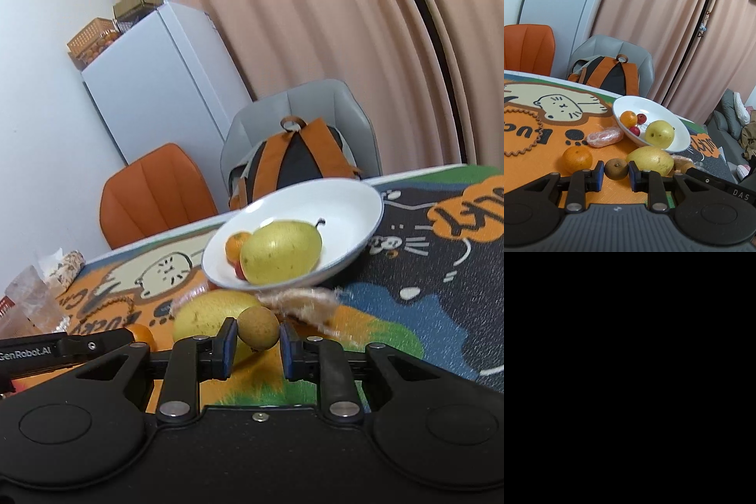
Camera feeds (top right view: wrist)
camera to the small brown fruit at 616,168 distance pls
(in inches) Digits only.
5.2
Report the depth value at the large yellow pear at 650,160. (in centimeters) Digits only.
20.4
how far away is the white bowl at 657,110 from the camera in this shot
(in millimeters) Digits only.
420
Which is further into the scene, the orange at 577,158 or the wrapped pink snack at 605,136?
wrapped pink snack
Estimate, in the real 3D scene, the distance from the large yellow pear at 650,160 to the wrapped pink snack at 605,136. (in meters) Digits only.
0.095
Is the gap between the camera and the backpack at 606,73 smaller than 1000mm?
Yes
